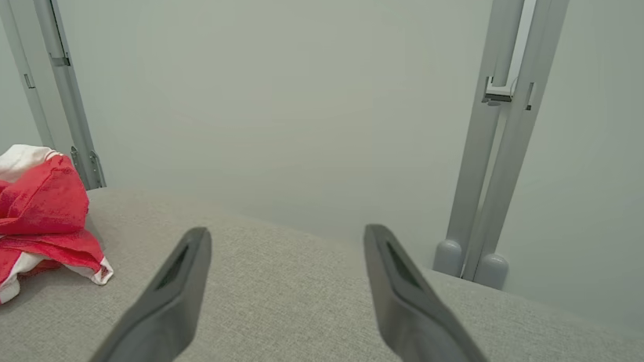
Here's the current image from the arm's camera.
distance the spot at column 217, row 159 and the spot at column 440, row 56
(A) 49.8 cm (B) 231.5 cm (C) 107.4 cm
(A) 49.8 cm

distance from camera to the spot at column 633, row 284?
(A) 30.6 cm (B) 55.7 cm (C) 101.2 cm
(B) 55.7 cm

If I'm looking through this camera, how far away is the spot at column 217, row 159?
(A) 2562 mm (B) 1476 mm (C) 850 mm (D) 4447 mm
(C) 850 mm

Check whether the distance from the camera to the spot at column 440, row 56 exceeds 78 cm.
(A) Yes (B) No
(B) No

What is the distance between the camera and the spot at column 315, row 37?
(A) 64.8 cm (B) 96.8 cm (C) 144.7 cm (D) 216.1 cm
(A) 64.8 cm

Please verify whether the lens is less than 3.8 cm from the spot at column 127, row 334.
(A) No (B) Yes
(A) No

